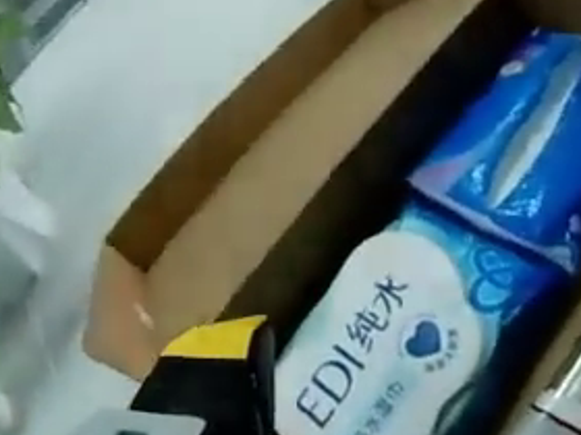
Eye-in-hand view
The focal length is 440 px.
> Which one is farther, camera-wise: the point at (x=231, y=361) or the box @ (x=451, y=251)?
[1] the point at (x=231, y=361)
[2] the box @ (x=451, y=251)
[2]
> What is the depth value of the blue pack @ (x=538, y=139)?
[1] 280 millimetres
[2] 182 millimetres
[2]
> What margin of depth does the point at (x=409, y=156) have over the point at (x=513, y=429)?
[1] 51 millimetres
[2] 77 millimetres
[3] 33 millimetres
[1]
